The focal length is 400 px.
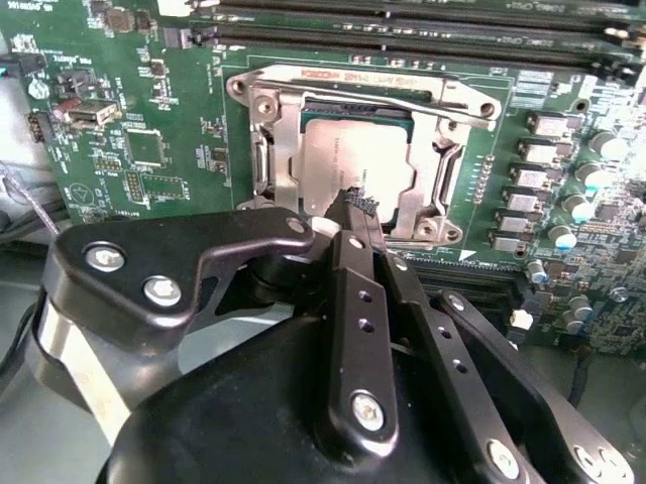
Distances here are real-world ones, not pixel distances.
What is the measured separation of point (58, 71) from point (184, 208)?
75 mm

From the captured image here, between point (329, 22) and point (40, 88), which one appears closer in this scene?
point (329, 22)

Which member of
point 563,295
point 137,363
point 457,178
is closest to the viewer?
point 137,363

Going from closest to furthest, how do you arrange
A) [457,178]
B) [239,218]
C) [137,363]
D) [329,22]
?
[137,363] < [239,218] < [329,22] < [457,178]

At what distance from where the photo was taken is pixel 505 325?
0.609ft

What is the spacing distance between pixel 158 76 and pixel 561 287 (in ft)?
0.657

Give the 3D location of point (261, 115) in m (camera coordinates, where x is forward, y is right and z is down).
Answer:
(0.153, -0.023, -0.048)

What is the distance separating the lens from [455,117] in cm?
14.5

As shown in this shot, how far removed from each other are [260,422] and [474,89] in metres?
0.133

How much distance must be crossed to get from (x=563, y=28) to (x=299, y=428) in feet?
0.464

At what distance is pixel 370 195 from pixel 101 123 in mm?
112

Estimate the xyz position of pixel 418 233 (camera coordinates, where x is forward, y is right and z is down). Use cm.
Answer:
(17.3, 4.2, -0.3)

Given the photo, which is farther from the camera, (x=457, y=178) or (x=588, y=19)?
(x=457, y=178)

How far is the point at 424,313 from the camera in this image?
98mm

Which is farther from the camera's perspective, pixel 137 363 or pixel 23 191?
pixel 23 191

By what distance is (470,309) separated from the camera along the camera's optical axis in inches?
4.71

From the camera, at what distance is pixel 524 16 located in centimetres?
12.6

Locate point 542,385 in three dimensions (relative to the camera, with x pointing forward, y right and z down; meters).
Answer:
(0.096, 0.053, 0.035)

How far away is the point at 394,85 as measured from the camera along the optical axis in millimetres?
145

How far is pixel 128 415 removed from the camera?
6.1 cm

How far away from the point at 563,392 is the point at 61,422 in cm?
22.5

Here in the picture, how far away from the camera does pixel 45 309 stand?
7.2cm

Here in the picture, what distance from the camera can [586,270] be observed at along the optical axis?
0.590 feet
